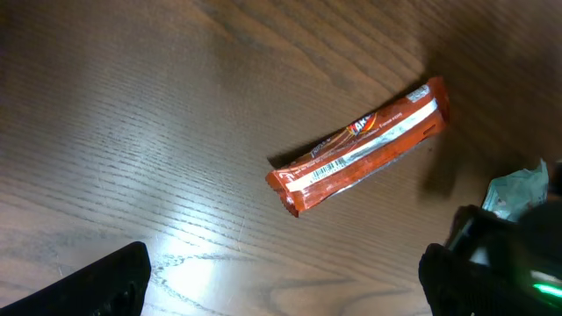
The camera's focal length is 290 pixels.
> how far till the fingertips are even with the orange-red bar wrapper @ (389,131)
roughly 16.1cm
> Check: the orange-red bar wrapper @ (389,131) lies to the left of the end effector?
nope
